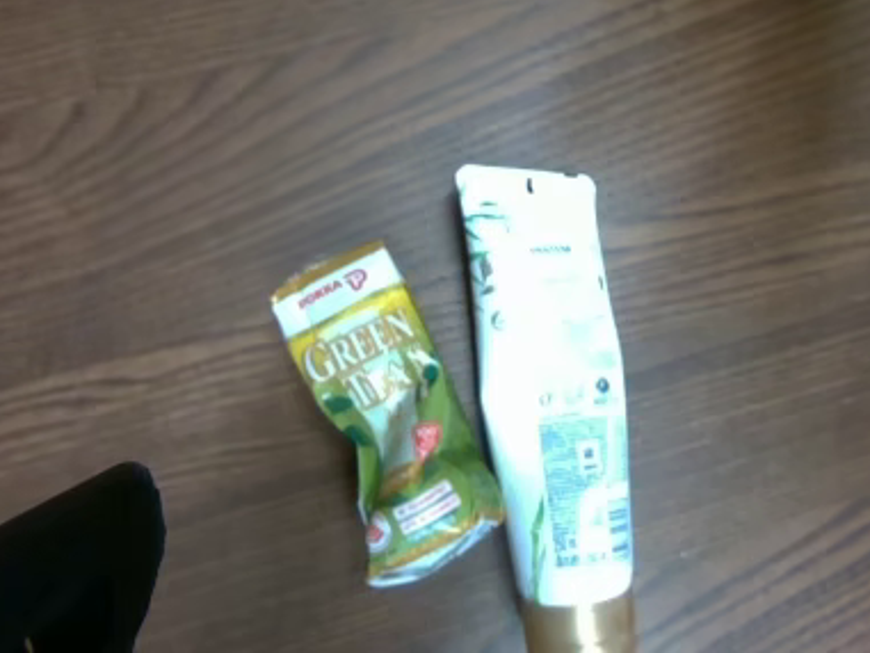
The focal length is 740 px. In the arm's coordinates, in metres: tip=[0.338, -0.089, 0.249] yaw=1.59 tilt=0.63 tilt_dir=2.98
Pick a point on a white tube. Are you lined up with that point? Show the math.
White tube: pixel (551, 380)
Where the gripper would land, going straight down: (466, 410)
Gap right in the image ≈ 0.036 m
Gap up in the image ≈ 0.013 m
Image right, in the arm's axes = (cos(yaw), sin(yaw)) = (cos(1.59), sin(1.59)) = (-0.019, 1.000)
Image up, in the arm's axes = (-sin(yaw), cos(yaw)) = (-1.000, -0.019)
Move = gap right × image right + gap up × image up = 0.036 × (-0.019, 1.000) + 0.013 × (-1.000, -0.019) = (-0.014, 0.036) m
Goal = tip + move = (0.338, -0.089) + (-0.014, 0.036) = (0.324, -0.053) m
Length of the move = √((-0.014)² + 0.036²) = 0.039 m
Lined up (within 0.02 m)? 0.039 ≥ 0.02, so no
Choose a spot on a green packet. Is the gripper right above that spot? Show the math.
Green packet: pixel (359, 341)
Where the gripper would land, going straight down: (466, 410)
Gap right in the image ≈ -0.043 m
Gap up in the image ≈ 0.028 m
Image right, in the arm's axes = (cos(yaw), sin(yaw)) = (cos(1.59), sin(1.59)) = (-0.019, 1.000)
Image up, in the arm's axes = (-sin(yaw), cos(yaw)) = (-1.000, -0.019)
Move = gap right × image right + gap up × image up = -0.043 × (-0.019, 1.000) + 0.028 × (-1.000, -0.019) = (-0.027, -0.044) m
Goal = tip + move = (0.338, -0.089) + (-0.027, -0.044) = (0.311, -0.133) m
Length of the move = √((-0.027)² + (-0.044)²) = 0.052 m
Lined up (within 0.02 m)? 0.052 ≥ 0.02, so no
